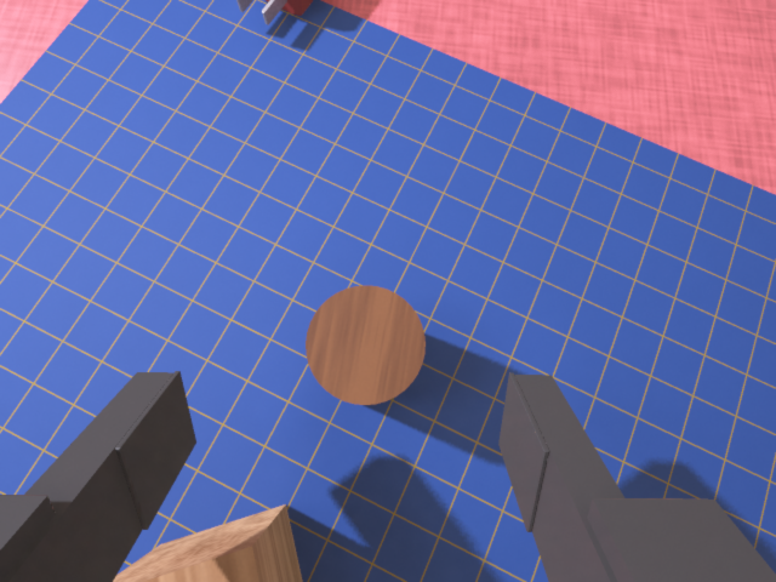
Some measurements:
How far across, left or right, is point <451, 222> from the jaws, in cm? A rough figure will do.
4 cm right
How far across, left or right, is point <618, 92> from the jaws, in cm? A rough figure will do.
11 cm right
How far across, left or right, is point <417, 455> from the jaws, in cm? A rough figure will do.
2 cm right
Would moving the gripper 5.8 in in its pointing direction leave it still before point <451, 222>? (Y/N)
N
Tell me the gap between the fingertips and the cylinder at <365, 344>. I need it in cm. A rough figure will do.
2 cm
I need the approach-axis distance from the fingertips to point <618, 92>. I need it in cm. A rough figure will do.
12 cm
